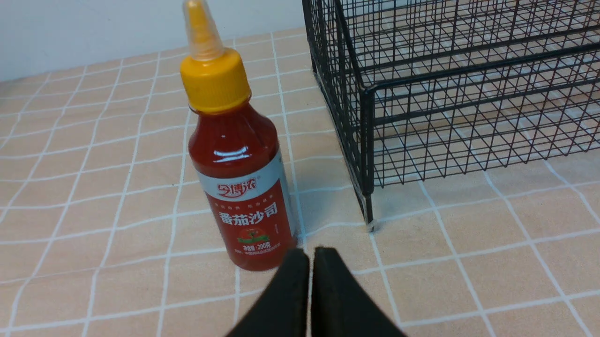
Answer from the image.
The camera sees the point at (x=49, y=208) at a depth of 13.9 inches.
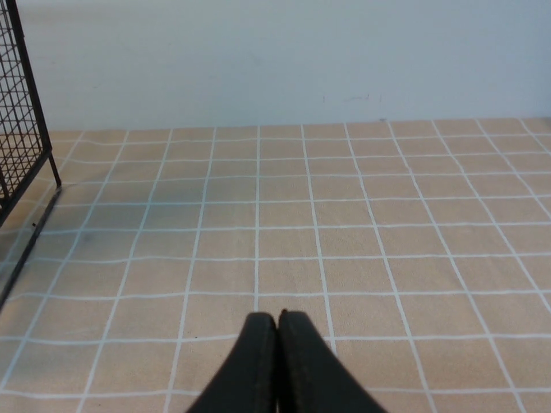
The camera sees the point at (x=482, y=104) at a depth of 22.7 inches.
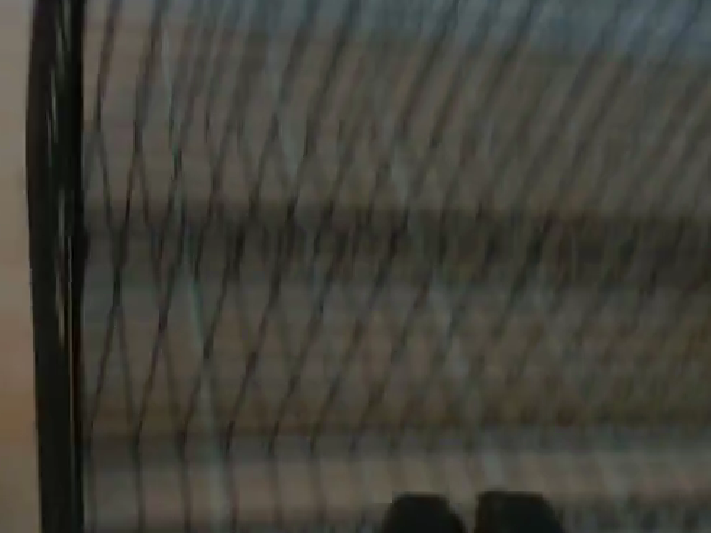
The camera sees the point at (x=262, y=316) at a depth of 17.6 inches.
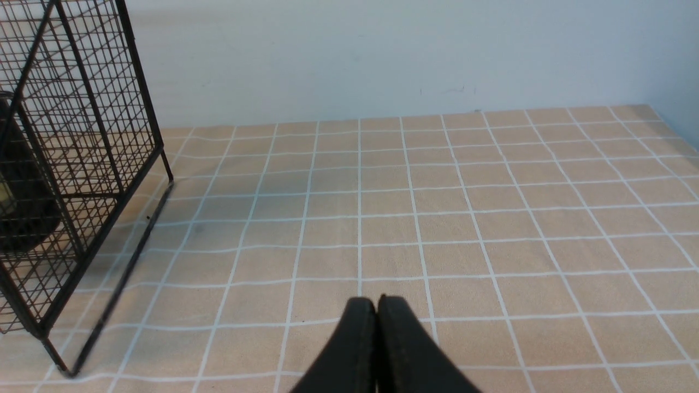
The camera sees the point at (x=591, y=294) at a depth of 13.2 inches.
